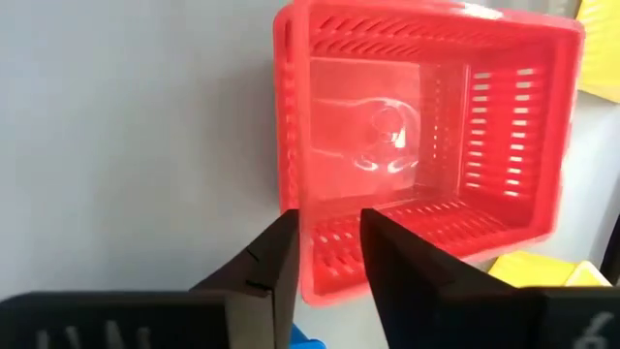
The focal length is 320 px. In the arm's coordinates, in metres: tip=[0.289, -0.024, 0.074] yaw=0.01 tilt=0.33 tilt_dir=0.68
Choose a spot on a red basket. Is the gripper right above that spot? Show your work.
Red basket: at (420, 145)
Spot straight below the gripper: (295, 188)
Error right in the image ≈ 0.085 m
Error up in the image ≈ 0.021 m
Image right, in the arm's axes = (cos(yaw), sin(yaw)) = (cos(0.01), sin(0.01)) = (1.000, 0.010)
Image up, in the arm's axes = (-sin(yaw), cos(yaw)) = (-0.010, 1.000)
Move = error right · image right + error up · image up = 0.085 · (1.000, 0.010) + 0.021 · (-0.010, 1.000) = (0.085, 0.022) m
Target = tip + move = (0.289, -0.024) + (0.085, 0.022) = (0.374, -0.002) m
Distance to move = √(0.085² + 0.022²) = 0.088 m
Lined up (within 0.02 m)? 0.088 ≥ 0.02, so no
